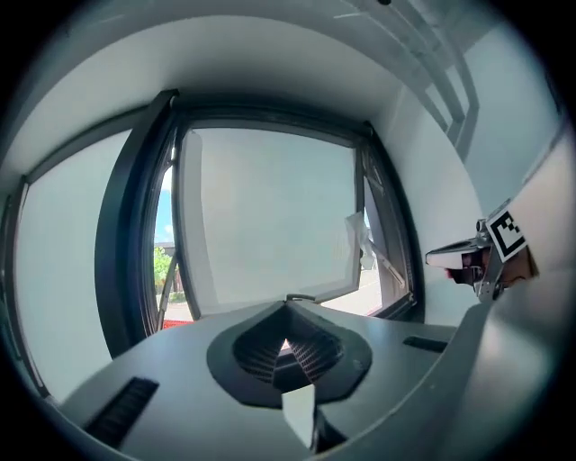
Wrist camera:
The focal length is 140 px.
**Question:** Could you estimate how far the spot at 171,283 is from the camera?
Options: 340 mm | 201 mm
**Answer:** 340 mm

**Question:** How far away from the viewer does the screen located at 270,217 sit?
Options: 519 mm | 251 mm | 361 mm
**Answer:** 519 mm

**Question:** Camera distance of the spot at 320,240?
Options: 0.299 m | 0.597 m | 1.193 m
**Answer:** 0.597 m

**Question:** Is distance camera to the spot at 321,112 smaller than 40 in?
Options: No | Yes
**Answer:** Yes

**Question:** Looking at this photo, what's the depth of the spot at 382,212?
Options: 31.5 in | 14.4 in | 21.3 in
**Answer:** 21.3 in

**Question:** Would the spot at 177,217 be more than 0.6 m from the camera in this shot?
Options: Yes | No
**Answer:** No

